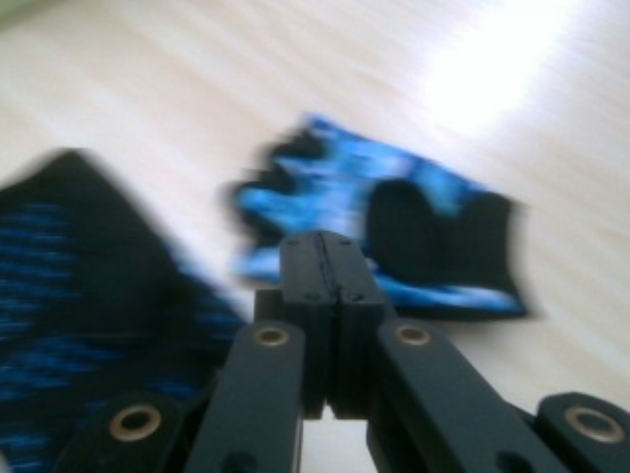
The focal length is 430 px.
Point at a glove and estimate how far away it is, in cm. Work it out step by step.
Position in the image: (341, 182)
Edge pixels: (237, 185), (507, 249)
Apparent size = √((507 − 237)² + (249 − 185)²) = 277 px
Actual size ≈ 12.4 cm
Distance = focal length × actual size ÷ apparent size = 430 × 12.4 ÷ 277 = 19.2 cm
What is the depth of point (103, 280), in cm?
16.6
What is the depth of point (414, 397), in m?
0.06
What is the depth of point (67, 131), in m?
0.20
